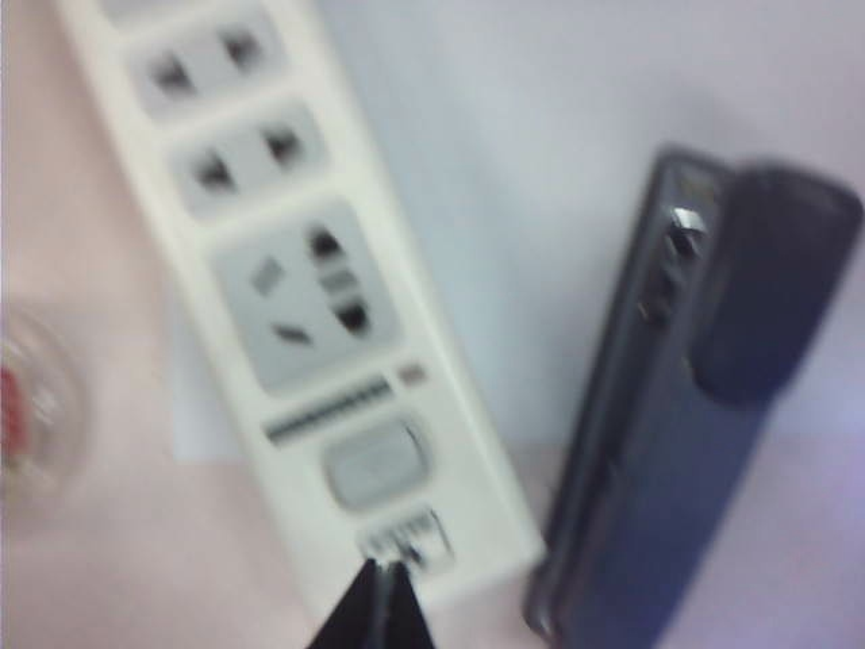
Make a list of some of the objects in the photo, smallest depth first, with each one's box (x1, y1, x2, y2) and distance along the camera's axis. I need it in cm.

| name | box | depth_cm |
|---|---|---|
| black stapler | [524, 151, 862, 649] | 12.0 |
| white power strip | [58, 0, 542, 615] | 13.8 |
| clear round container | [1, 303, 86, 525] | 15.9 |

